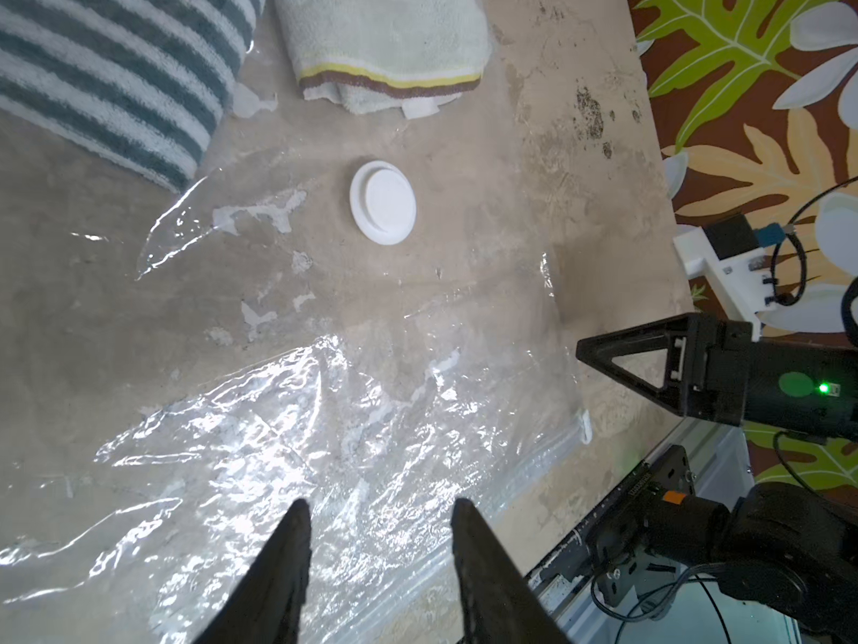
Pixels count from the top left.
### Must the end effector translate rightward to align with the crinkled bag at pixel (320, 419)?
no

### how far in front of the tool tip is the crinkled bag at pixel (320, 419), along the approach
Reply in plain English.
About 11.5 cm.

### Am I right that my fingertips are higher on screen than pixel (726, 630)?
Yes.

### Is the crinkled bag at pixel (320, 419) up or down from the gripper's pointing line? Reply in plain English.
It's down in the gripper's frame.

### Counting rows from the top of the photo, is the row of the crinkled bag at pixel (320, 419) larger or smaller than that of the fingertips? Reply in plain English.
The row number is smaller for the crinkled bag at pixel (320, 419).

